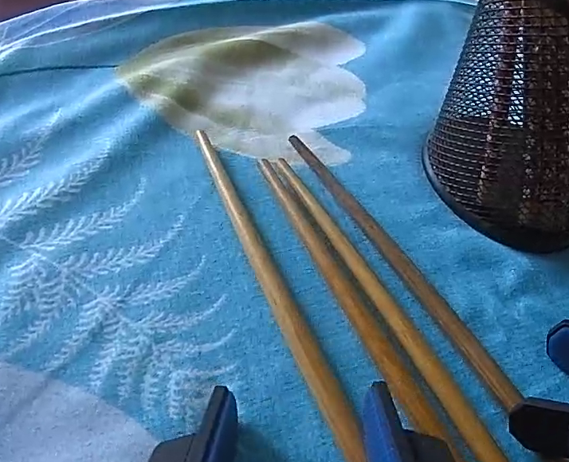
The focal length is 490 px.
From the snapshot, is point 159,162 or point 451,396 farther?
point 159,162

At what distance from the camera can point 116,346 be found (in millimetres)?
134

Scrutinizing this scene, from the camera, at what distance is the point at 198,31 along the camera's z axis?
253 millimetres

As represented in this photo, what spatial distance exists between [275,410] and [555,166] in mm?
124

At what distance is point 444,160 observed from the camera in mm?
188

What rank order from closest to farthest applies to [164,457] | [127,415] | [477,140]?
[164,457] → [127,415] → [477,140]

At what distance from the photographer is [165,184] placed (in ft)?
0.59

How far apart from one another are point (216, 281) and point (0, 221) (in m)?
0.09

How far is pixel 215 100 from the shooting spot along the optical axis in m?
0.22

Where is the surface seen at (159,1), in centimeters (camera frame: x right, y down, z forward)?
(-7.4, -13.8, 26.4)

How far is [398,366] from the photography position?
139 mm

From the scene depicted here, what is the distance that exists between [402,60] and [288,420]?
0.21 m

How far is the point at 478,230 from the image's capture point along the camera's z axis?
0.595ft

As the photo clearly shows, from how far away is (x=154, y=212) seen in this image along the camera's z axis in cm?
17.0

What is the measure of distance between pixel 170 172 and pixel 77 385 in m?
0.09

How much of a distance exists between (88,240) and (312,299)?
79 millimetres

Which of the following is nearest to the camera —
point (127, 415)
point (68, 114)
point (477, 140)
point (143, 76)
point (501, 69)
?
point (127, 415)

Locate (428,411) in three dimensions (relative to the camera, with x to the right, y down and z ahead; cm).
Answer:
(4.1, 5.1, 12.9)

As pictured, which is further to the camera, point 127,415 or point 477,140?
point 477,140

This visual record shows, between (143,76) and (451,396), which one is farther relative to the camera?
(143,76)

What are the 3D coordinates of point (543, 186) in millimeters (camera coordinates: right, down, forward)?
(93, -18, 159)

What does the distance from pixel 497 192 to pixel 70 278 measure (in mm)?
152

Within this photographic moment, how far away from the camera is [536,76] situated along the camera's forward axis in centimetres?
13.7
